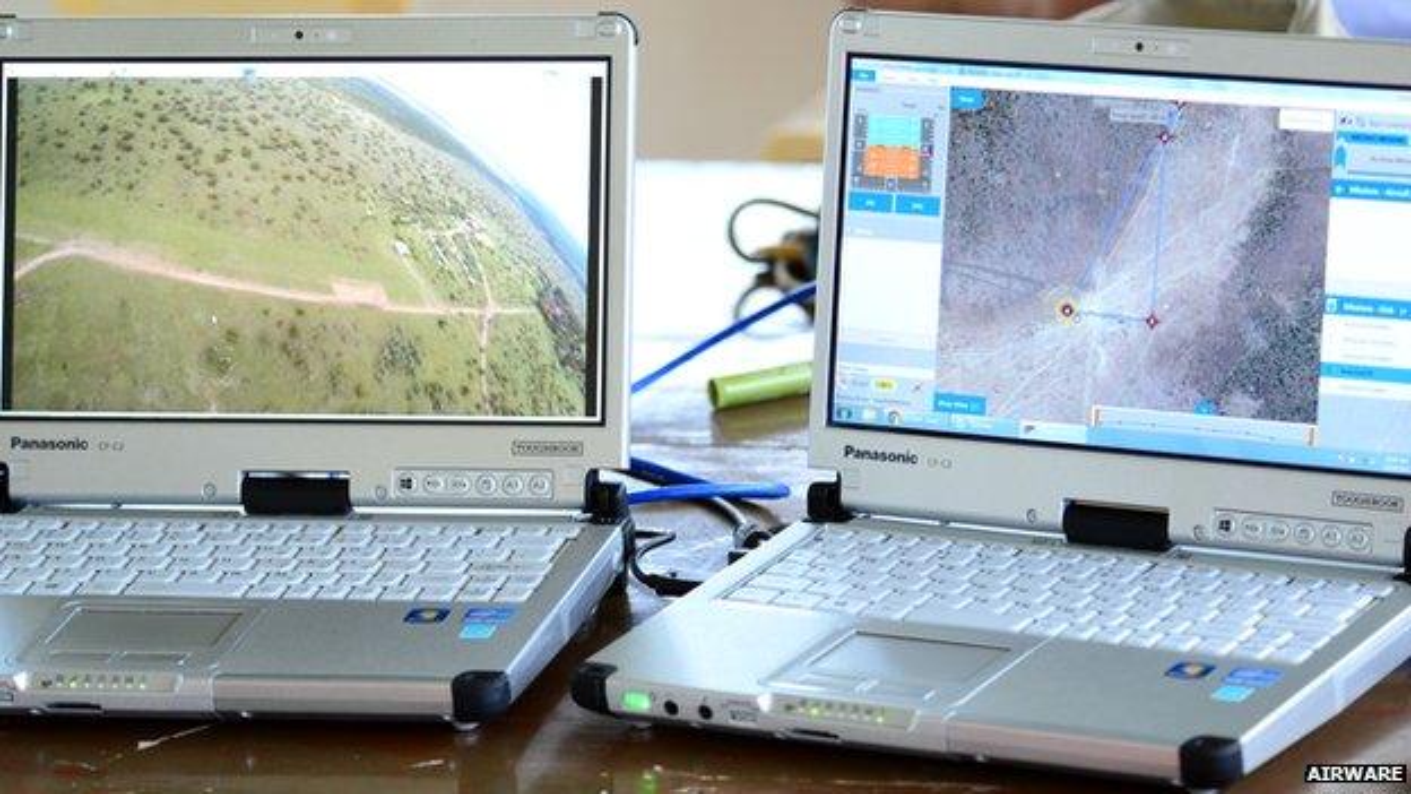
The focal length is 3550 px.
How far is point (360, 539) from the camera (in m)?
1.550
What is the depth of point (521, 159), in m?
1.581
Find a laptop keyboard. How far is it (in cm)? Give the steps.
Location: (1061, 596)
Endpoints: (726, 596), (1391, 591)
Apparent span = √((1391 − 726)² + (596 − 591)²) = 665 px
Real span ≈ 27.5 cm
Depth = focal length × real span ÷ apparent span = 3550 × 27.5 ÷ 665 = 146.8 cm
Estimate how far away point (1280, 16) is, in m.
1.959
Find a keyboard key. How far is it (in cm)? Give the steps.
Location: (186, 589)
Endpoints: (123, 591), (245, 589)
Apparent span = √((245 − 123)² + (591 − 589)²) = 122 px
Real span ≈ 5.1 cm
Depth = focal length × real span ÷ apparent span = 3550 × 5.1 ÷ 122 = 148.4 cm
